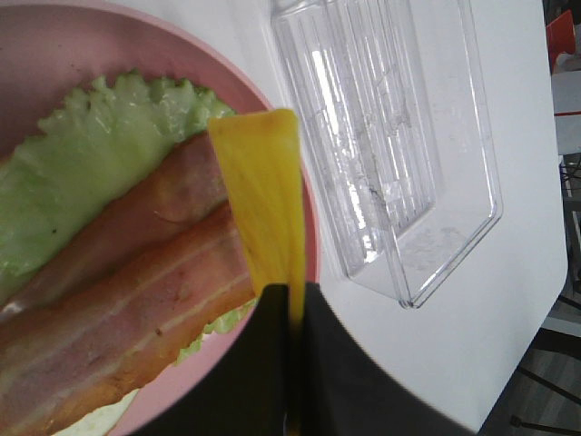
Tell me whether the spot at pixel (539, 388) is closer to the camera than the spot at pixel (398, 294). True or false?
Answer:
false
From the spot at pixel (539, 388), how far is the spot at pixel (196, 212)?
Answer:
116.3 in
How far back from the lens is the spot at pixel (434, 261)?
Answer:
11.9 in
